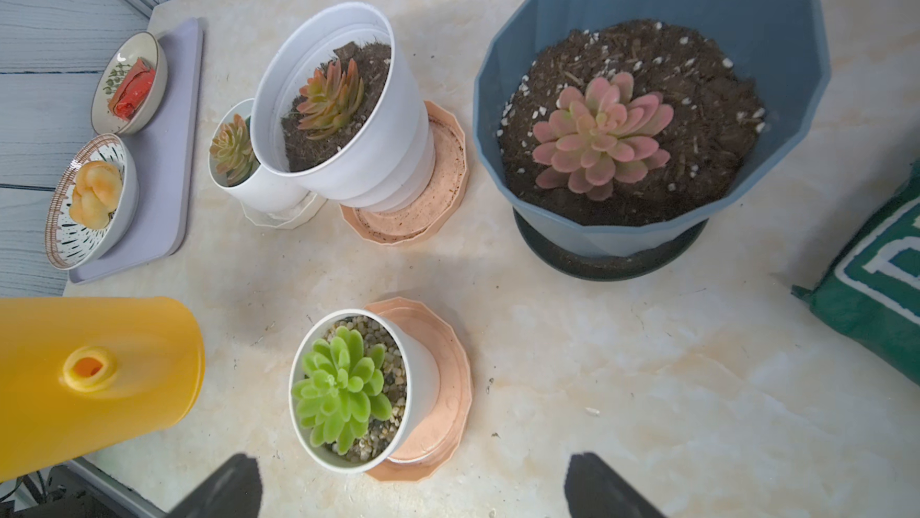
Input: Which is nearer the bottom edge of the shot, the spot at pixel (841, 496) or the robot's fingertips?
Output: the spot at pixel (841, 496)
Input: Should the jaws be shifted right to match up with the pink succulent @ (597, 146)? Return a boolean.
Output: true
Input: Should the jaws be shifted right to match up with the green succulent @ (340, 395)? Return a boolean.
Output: false
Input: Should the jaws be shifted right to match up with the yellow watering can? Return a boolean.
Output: false
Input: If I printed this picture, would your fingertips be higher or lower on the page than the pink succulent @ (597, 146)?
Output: lower
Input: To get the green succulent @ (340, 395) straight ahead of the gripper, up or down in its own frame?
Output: down
